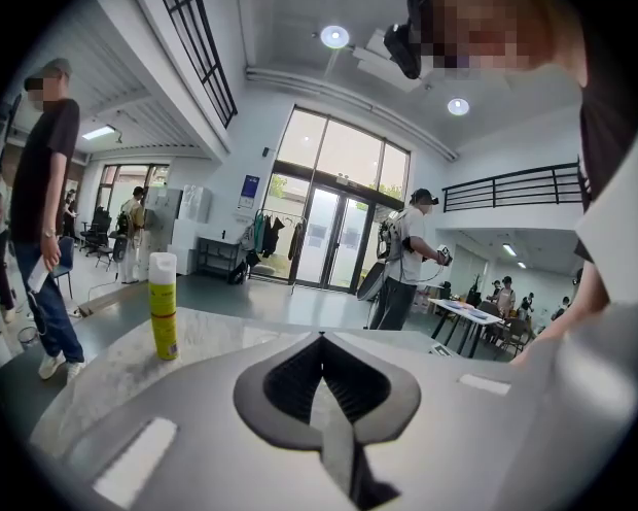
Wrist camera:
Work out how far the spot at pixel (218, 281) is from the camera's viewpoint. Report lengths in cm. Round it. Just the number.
253

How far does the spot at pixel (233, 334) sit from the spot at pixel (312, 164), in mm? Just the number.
3688

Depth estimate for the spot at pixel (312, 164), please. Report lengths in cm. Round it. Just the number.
326

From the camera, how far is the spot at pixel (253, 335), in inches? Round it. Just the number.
17

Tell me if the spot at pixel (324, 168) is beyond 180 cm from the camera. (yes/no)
yes

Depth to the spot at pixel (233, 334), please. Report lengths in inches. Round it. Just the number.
16

